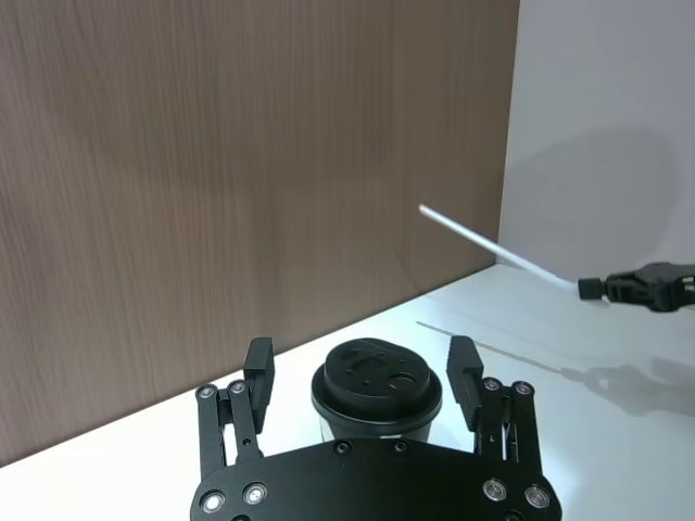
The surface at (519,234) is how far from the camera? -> The depth is 79.2 cm.
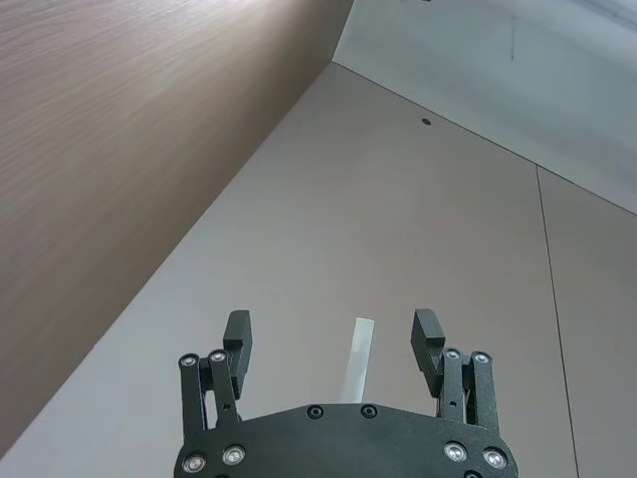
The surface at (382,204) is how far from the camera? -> The depth is 64.7 cm.
